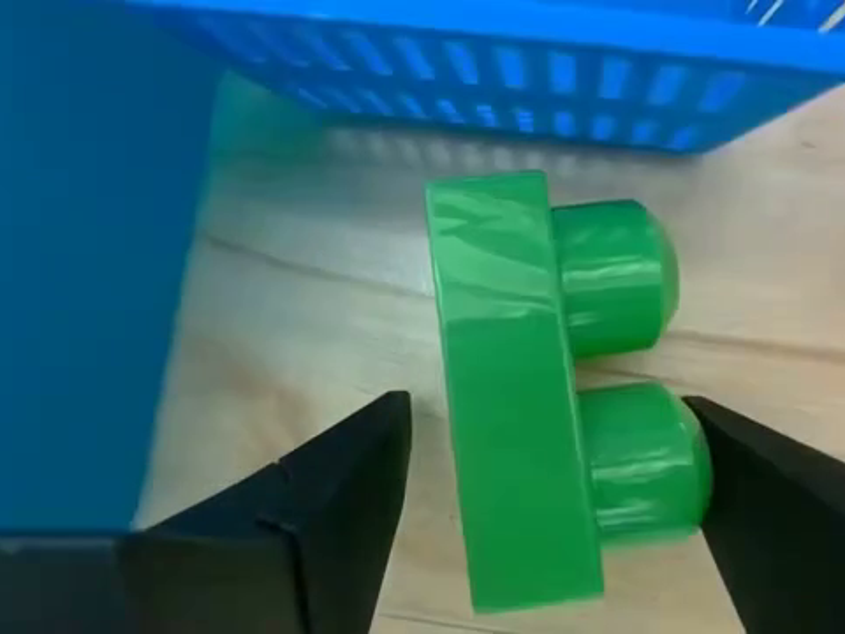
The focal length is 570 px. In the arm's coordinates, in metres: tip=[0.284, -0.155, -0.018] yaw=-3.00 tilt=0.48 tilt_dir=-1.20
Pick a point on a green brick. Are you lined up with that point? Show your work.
Green brick: pixel (543, 405)
Spot straight below the gripper: (548, 415)
Gap right in the image ~ -0.001 m
Gap up in the image ~ 0.003 m
Image right, in the arm's axes = (cos(yaw), sin(yaw)) = (cos(-3.00), sin(-3.00)) = (-0.990, -0.141)
Image up, in the arm's axes = (-sin(yaw), cos(yaw)) = (0.141, -0.990)
Move = gap right * image right + gap up * image up = -0.001 * (-0.990, -0.141) + 0.003 * (0.141, -0.990) = (0.001, -0.003) m
Target = tip + move = (0.284, -0.155) + (0.001, -0.003) = (0.285, -0.158) m
Length of the move = sqrt(0.001**2 + (-0.003)**2) = 0.003 m
Lined up (within 0.02 m)? 0.003 < 0.02, so yes
